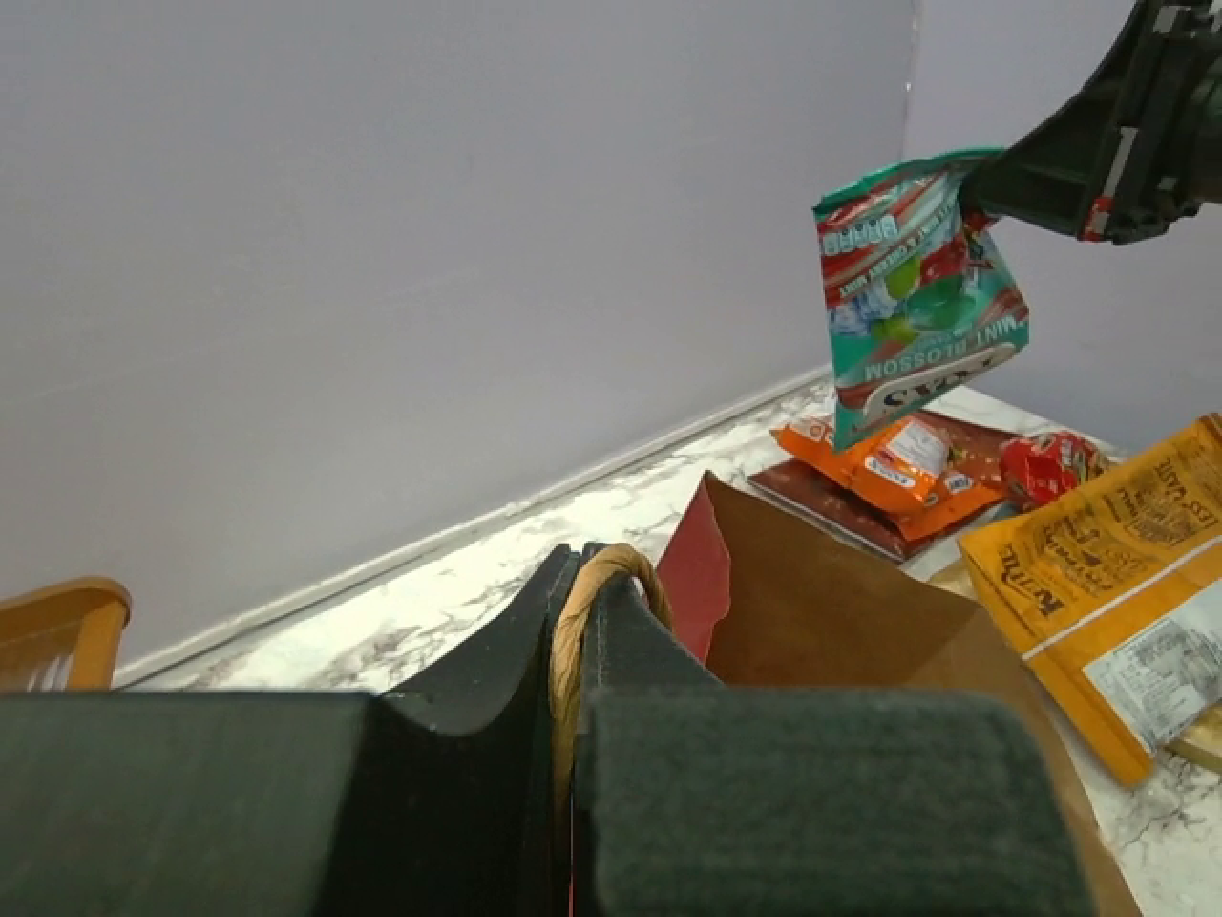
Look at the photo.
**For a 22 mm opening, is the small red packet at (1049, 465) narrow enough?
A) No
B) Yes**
A)

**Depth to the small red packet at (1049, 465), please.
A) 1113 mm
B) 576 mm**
B)

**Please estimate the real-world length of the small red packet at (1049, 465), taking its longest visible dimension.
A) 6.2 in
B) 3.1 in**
B)

